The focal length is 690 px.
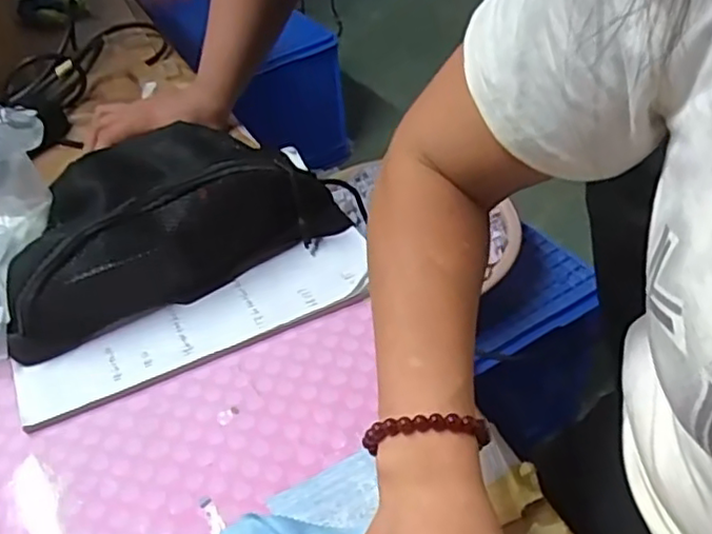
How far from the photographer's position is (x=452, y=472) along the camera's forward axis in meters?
0.32

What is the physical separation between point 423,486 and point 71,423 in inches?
11.46

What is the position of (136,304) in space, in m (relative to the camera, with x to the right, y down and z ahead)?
(-0.176, 0.031, 0.545)

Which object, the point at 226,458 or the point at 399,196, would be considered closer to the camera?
the point at 399,196

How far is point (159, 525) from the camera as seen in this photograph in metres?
0.42

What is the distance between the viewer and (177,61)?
0.94 metres

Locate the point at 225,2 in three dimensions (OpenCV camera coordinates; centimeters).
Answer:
(-12.7, -25.6, 67.9)

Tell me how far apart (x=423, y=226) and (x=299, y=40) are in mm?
1644

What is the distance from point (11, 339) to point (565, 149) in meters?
0.43

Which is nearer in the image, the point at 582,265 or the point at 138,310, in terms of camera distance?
the point at 138,310

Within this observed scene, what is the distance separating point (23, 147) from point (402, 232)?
349 mm

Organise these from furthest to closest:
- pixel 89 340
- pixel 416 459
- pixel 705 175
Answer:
1. pixel 89 340
2. pixel 416 459
3. pixel 705 175

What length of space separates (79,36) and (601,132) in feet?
2.98

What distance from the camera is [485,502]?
1.031 ft

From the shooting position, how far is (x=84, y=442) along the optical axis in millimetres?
473

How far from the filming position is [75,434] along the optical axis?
479 mm

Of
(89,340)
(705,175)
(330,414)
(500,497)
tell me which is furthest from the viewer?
(89,340)

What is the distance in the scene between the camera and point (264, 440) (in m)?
0.46

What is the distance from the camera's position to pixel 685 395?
0.810ft

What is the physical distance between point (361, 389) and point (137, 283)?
0.648ft

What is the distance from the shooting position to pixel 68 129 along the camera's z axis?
0.82 m

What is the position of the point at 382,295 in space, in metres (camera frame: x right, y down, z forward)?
(0.014, 0.016, 0.372)

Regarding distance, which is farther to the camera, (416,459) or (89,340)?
(89,340)
